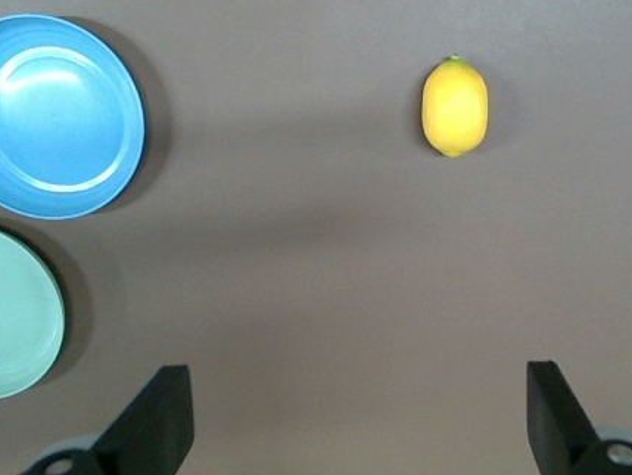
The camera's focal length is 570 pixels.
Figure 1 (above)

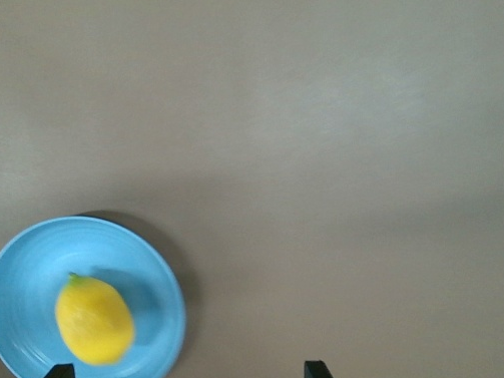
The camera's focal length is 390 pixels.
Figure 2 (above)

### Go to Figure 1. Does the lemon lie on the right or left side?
Right

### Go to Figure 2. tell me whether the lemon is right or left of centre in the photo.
Left

